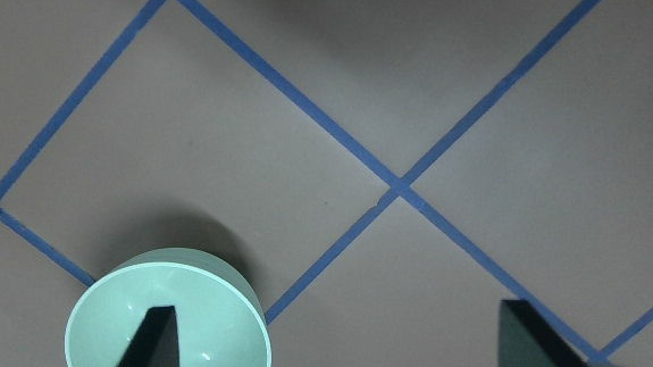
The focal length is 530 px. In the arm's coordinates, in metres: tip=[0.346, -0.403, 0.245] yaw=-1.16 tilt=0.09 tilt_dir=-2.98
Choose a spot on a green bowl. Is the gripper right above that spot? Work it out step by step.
Green bowl: pixel (220, 322)
Going straight down, the gripper lands at: (319, 134)
Gap right in the picture ≈ -0.082 m
Gap up in the picture ≈ -0.152 m
Picture right, in the arm's axes = (cos(yaw), sin(yaw)) = (cos(-1.16), sin(-1.16)) = (0.399, -0.917)
Picture up, in the arm's axes = (-sin(yaw), cos(yaw)) = (0.917, 0.399)
Move = gap right × picture right + gap up × picture up = -0.082 × (0.399, -0.917) + (-0.152) × (0.917, 0.399) = (-0.172, 0.015) m
Goal = tip + move = (0.346, -0.403) + (-0.172, 0.015) = (0.174, -0.388) m
Distance to move = √((-0.172)² + 0.015²) = 0.173 m
Lined up (within 0.02 m)? 0.173 ≥ 0.02, so no
